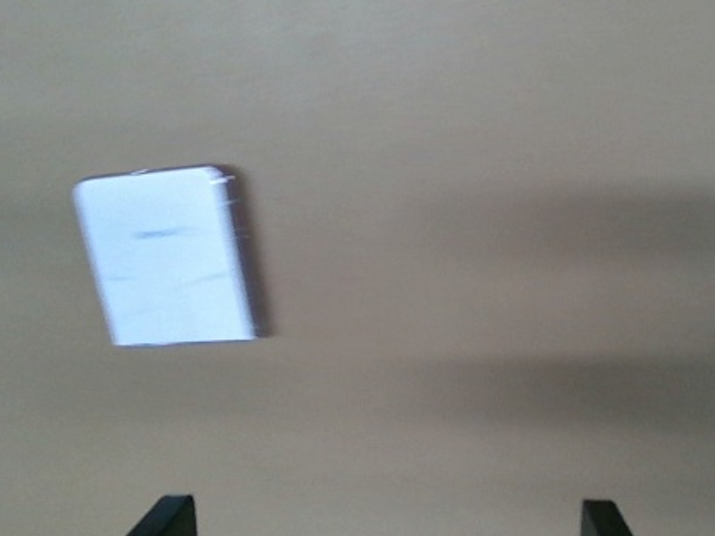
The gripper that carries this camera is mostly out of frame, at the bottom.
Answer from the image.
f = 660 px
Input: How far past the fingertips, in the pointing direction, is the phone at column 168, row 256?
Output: About 5.7 inches.
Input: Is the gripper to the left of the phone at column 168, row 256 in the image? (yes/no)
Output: No.
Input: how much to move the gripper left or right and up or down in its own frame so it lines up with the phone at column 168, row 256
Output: Left 4.4 inches, then up 2.1 inches.
